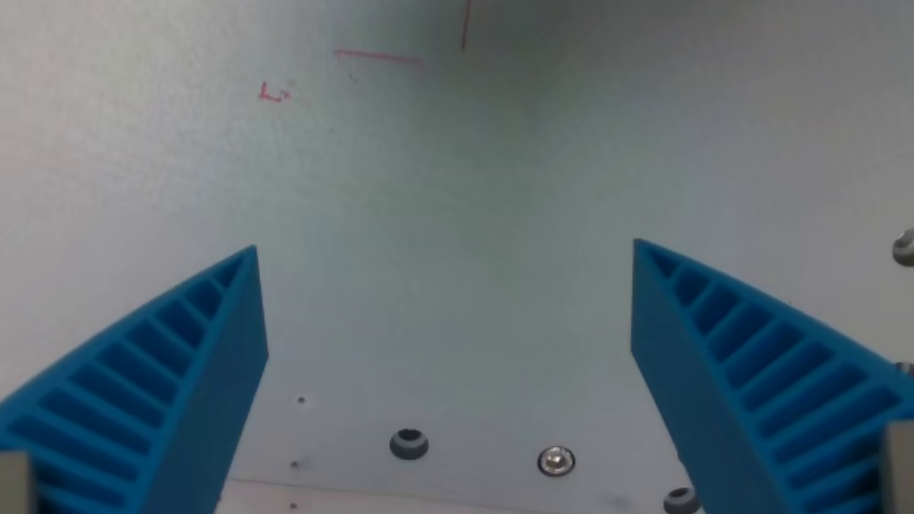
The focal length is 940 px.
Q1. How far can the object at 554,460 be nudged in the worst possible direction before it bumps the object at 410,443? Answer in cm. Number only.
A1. 5.3

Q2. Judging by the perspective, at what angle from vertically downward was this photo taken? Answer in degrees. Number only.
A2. 26

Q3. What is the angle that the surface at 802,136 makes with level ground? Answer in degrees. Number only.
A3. 0

